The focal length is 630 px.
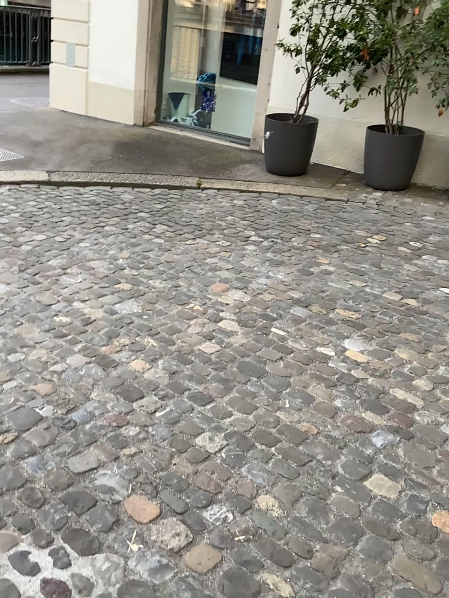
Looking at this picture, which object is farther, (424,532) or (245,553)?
(424,532)

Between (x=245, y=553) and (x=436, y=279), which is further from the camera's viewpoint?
(x=436, y=279)

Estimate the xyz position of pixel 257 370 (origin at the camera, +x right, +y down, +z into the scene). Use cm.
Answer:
(14, 32, 282)

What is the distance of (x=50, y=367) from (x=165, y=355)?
507 millimetres

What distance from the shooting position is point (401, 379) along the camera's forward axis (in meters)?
2.83

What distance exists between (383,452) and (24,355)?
5.18ft

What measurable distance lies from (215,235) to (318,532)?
2.80 m

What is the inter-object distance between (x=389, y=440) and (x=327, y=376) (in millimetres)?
479

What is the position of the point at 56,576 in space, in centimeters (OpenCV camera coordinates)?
(-46, 76, 175)

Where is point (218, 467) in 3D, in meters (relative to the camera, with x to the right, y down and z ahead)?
(-0.02, 0.59, 2.21)

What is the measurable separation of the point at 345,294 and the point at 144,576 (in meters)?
2.26

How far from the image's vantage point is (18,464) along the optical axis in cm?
216

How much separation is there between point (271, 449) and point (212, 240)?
89.2 inches

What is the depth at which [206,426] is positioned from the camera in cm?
242

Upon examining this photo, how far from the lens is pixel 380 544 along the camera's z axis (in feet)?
6.37

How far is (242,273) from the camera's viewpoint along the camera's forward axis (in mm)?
3850

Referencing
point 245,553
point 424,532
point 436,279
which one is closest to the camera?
point 245,553

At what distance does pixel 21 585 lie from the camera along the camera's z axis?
1.72 meters

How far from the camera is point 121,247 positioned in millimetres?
4153

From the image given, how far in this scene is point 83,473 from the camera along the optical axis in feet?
7.00

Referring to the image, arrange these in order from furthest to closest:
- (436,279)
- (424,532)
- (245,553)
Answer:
(436,279), (424,532), (245,553)

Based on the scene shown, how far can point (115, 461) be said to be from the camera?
220cm
